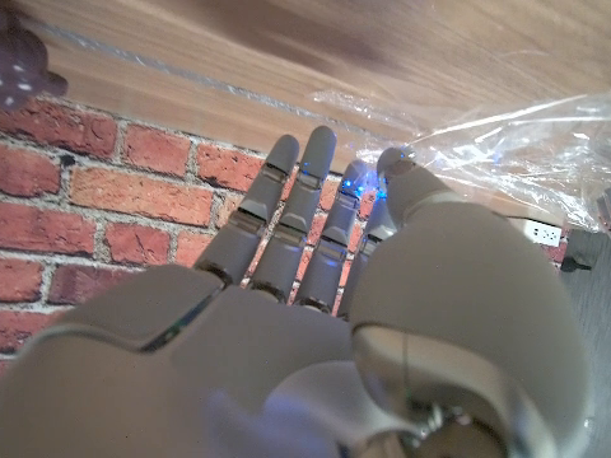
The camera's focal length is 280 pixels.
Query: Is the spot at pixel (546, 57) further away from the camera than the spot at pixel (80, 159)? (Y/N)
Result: N
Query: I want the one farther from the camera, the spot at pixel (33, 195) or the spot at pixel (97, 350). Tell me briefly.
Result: Farther: the spot at pixel (33, 195)
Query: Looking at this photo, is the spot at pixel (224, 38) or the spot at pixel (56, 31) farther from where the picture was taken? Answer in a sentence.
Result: I think the spot at pixel (56, 31).
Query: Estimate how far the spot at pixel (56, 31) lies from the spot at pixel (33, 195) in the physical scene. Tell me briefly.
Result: Somewhere around 30.9 centimetres.
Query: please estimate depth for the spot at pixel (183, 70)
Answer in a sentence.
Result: Its depth is about 23.0 centimetres.
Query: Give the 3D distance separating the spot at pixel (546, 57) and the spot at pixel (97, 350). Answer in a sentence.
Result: My estimate is 18.2 centimetres.
